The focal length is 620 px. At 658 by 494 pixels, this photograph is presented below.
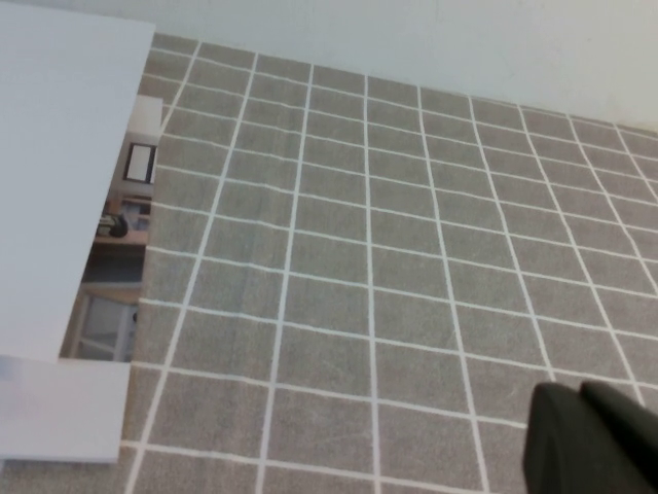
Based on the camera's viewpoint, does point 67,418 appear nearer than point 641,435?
No

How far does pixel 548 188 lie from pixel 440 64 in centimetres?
15.4

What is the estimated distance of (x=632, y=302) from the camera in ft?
1.304

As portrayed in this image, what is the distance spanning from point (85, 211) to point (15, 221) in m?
0.030

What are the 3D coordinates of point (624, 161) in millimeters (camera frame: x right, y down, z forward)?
(257, -86, 545)

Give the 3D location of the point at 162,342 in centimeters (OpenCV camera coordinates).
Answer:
(-7.6, 3.8, 29.1)

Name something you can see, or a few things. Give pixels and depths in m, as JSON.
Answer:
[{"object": "book", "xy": [62, 153], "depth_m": 0.319}]

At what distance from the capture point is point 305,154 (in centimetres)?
44.1

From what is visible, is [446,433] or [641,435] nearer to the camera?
[641,435]

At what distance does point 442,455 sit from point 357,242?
14.4cm

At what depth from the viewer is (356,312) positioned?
1.096 feet

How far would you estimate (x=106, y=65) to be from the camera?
1.266 feet

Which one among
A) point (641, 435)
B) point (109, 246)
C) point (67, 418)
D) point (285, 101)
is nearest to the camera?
point (641, 435)

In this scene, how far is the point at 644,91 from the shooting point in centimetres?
57.2

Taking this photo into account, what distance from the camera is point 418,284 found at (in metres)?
0.363

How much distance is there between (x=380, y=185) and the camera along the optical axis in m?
0.433

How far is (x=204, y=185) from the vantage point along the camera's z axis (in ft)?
1.271

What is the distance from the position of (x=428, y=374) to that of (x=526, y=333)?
75mm
